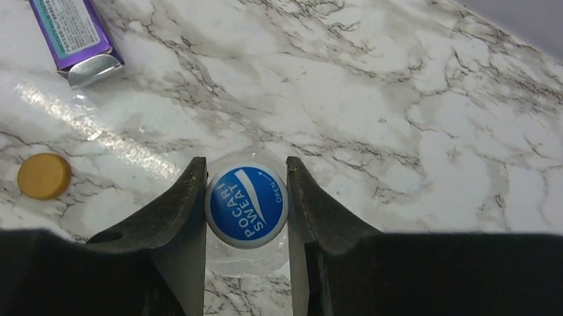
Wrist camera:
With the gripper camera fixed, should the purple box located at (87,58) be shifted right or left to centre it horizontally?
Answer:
Right.
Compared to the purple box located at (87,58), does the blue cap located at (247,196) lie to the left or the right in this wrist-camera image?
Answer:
Right.
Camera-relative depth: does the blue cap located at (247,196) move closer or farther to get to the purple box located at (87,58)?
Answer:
Farther.
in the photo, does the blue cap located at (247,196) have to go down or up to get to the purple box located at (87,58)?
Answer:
Up.
